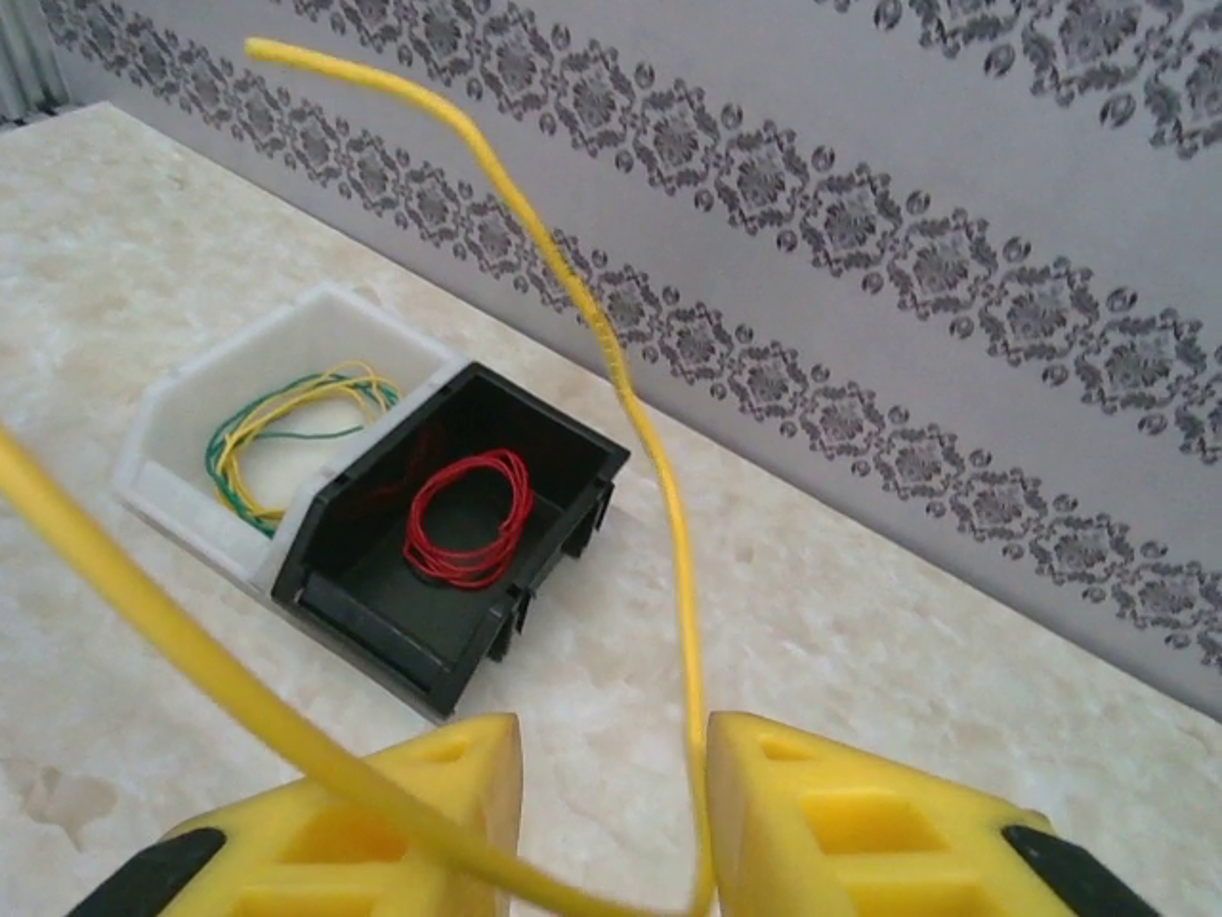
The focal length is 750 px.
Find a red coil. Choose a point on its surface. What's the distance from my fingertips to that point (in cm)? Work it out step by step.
Where the fingertips would meet: pixel (616, 750), depth ≈ 9.3 cm
Red coil: pixel (478, 568), depth ≈ 46.2 cm
Ahead = object depth - fingertip depth = 46.2 - 9.3 = 36.9 cm
Right of the fingertips ≈ -8.2 cm
Down from the fingertips ≈ 2.7 cm
Distance = √(ahead² + right² + down²) = √(36.9² + (-8.2)² + 2.7²) = 37.9 cm
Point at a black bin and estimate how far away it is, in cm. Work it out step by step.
Location: (371, 621)
Edges: (348, 657), (541, 401)
Apparent size = √((541 - 348)² + (657 - 401)²) = 321 px
Actual size ≈ 18.6 cm
Depth = focal length · actual size / apparent size = 750 · 18.6 / 321 = 43.5 cm
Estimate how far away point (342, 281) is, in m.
0.622
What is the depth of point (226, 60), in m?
0.607
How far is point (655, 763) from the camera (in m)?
0.424
